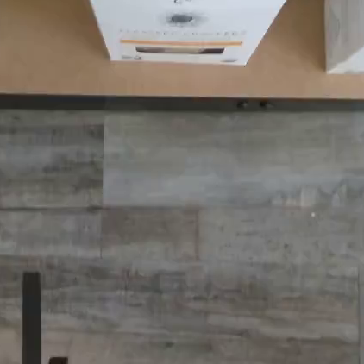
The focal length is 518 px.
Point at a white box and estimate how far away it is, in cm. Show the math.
Position in the image: (189, 10)
Edge pixels: (91, 7), (281, 7)
Size in pixels = 281 - 91 = 190 px
True size ~ 11.9 cm
Depth = focal length * true size / size in pixels = 518 * 11.9 / 190 = 32.4 cm
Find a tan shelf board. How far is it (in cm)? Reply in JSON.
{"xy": [42, 58], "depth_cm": 47.0}
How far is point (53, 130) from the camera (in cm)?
54.0
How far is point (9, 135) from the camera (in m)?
0.544
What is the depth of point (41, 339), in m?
0.524
